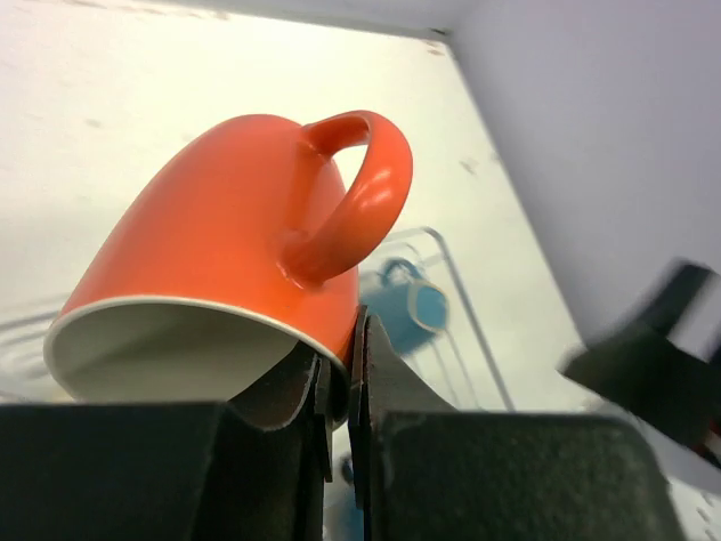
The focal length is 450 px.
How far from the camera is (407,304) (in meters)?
0.414

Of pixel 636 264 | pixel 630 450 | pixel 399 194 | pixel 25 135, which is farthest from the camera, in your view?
pixel 636 264

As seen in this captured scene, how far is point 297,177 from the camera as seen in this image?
135 millimetres

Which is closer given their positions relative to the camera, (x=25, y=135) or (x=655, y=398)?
(x=655, y=398)

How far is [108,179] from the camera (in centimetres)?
43.3

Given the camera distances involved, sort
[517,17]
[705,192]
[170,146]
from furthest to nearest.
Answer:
[517,17] > [705,192] > [170,146]

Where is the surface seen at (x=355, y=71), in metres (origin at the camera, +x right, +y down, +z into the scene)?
(-0.008, -0.308, 0.687)

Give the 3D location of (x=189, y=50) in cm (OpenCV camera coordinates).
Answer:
(-20.5, -26.4, 53.6)

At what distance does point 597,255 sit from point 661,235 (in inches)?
4.05

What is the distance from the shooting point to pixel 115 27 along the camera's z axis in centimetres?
49.5

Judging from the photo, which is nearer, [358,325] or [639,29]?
[358,325]

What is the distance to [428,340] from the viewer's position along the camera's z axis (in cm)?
42.5

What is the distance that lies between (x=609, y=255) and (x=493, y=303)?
9.58 inches

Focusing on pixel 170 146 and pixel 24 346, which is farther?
pixel 170 146

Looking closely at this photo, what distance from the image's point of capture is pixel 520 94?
804mm

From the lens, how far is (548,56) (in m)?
0.753

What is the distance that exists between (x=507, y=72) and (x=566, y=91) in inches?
4.91

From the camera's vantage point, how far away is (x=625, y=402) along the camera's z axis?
0.876 ft

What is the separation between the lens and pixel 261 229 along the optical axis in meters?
0.118

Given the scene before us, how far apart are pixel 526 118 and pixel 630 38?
0.636 feet

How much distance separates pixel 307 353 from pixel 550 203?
2.599 feet

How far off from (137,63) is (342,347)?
51.2 cm

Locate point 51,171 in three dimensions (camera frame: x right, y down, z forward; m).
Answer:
(-0.282, -0.090, 0.409)
